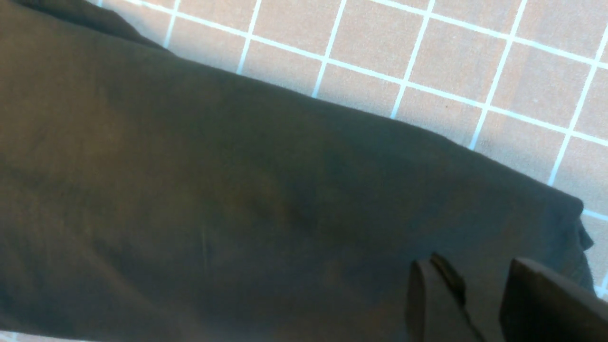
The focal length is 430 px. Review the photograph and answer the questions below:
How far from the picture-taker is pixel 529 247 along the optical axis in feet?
0.72

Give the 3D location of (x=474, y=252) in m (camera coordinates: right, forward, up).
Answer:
(0.084, 0.224, -0.038)

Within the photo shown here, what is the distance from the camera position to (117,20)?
0.25 metres

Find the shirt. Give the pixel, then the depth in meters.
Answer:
[237, 190], 0.228 meters

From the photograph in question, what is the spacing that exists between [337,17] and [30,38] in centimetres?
17.5

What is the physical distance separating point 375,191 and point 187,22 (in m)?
0.14

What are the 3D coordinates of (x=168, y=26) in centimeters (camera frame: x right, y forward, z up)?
(-8.3, 25.0, 8.8)

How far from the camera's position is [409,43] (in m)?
0.23

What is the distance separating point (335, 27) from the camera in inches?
9.31

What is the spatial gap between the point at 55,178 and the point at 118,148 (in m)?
0.04

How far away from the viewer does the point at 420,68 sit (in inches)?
9.24

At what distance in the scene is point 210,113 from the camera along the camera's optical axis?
23.3 cm

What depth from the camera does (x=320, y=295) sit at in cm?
23.1

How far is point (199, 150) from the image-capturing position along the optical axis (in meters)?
0.23

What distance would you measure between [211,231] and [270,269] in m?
0.04
